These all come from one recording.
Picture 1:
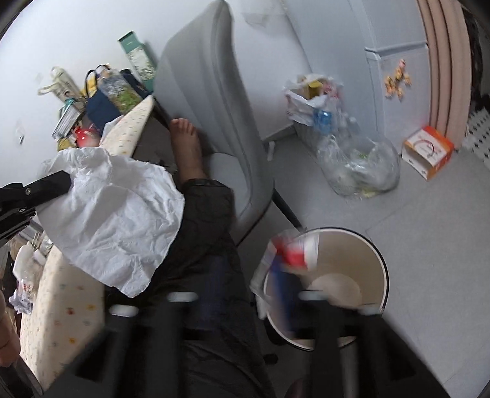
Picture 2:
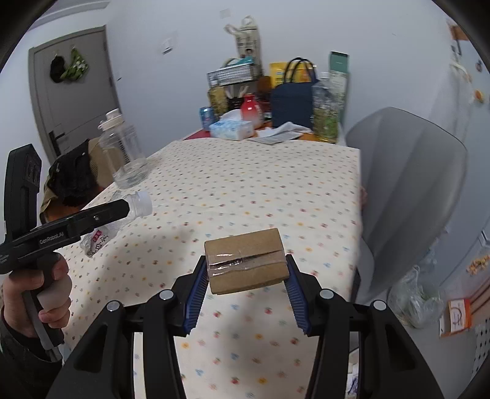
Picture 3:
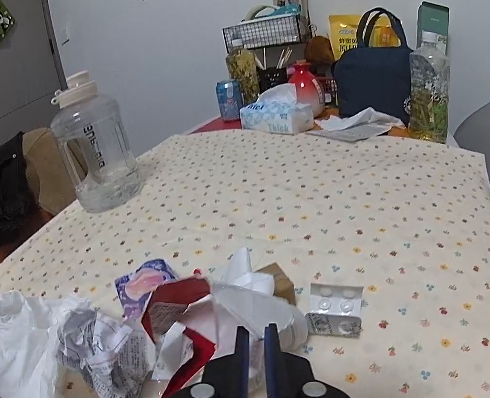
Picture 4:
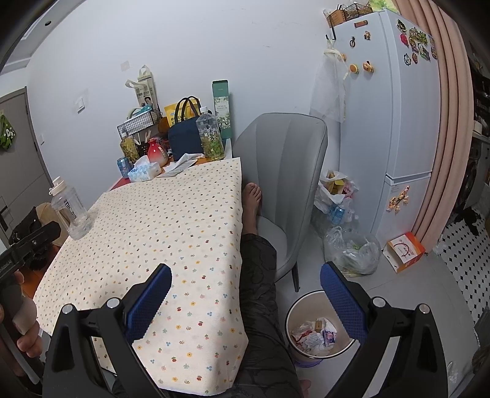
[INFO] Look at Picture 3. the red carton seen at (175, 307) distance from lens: 16.1 cm
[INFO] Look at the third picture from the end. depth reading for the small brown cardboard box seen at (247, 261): 10.3 cm
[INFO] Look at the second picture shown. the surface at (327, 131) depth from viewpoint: 51.6 cm
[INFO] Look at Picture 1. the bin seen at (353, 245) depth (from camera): 36.4 cm
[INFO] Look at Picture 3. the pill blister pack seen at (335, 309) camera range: 19.6 cm
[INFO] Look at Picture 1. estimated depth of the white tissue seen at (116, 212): 12.9 cm
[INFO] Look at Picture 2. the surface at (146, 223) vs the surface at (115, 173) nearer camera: the surface at (146, 223)
